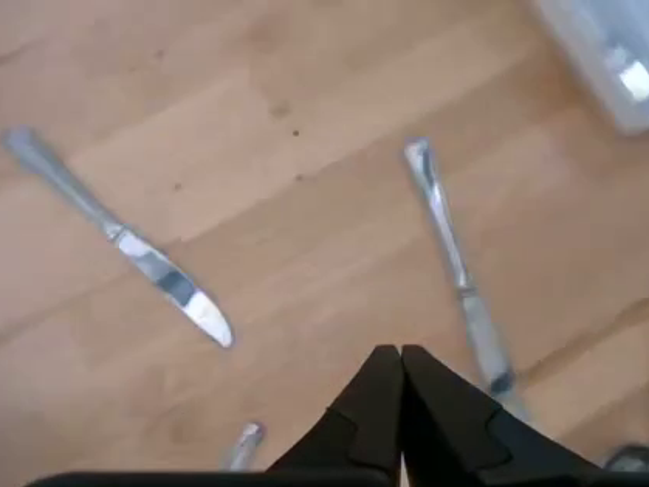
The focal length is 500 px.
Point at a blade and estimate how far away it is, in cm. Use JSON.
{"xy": [147, 258], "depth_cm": 34.0}
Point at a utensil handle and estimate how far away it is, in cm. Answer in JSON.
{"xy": [24, 141], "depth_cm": 34.9}
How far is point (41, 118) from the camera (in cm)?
35.3
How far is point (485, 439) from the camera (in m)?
0.065
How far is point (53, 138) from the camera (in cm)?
35.2
